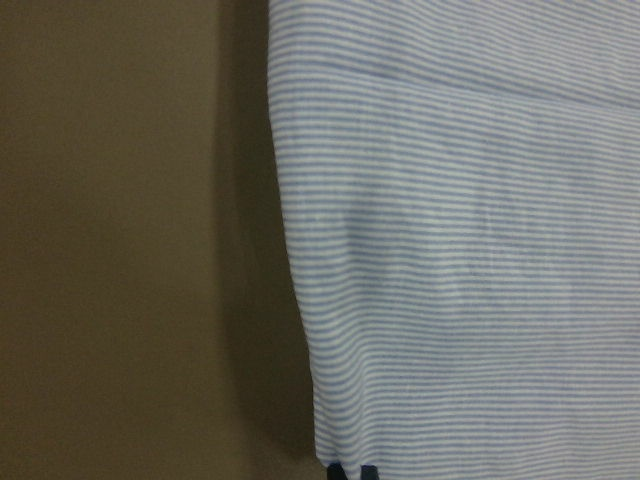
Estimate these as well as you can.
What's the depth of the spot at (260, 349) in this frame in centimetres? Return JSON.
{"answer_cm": 15.5}

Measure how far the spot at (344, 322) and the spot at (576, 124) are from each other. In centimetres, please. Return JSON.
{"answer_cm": 12.2}

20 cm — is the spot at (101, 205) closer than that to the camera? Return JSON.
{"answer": true}

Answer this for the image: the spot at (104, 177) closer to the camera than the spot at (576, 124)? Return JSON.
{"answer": true}

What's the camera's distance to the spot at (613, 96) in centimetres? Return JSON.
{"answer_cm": 18.5}

